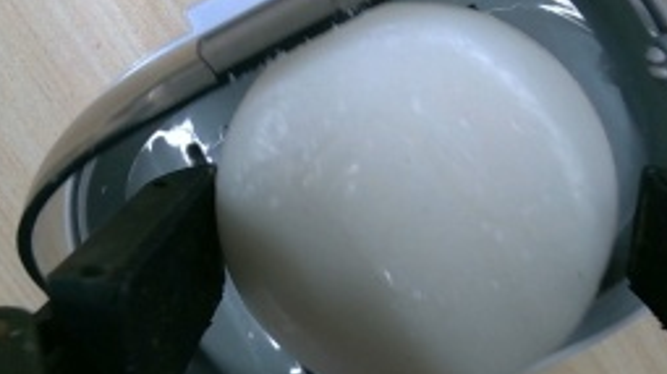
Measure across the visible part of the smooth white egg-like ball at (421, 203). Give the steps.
True size: about 5.8 cm
Edges: (243, 298), (595, 112)
Size in the image = sqrt((595 - 243)^2 + (298 - 112)^2) = 398 px
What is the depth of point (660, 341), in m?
0.17
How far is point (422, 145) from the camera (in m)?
0.07
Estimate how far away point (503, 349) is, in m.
0.08
